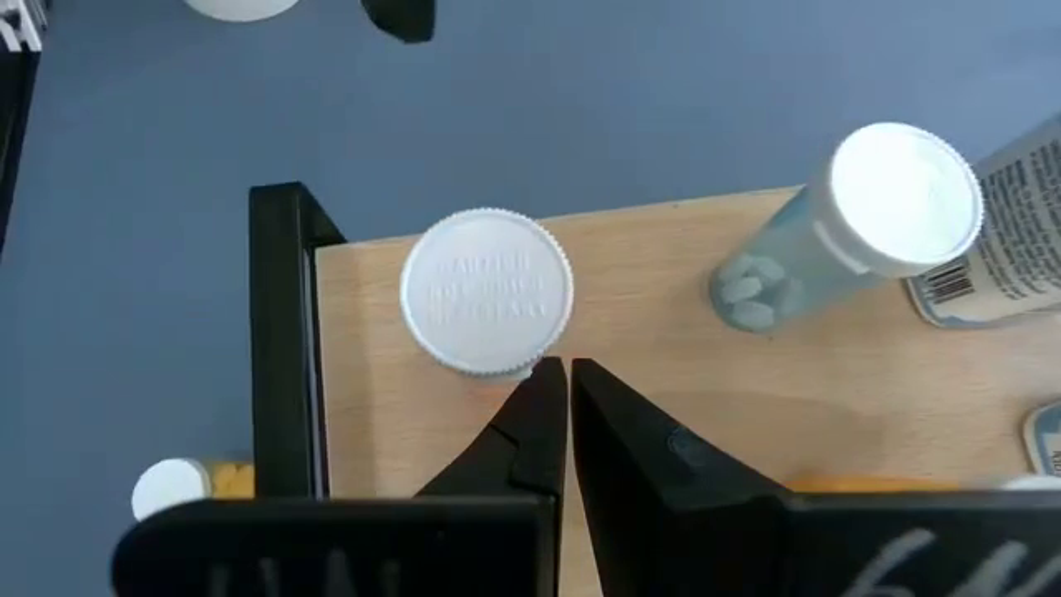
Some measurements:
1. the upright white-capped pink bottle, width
3 cm
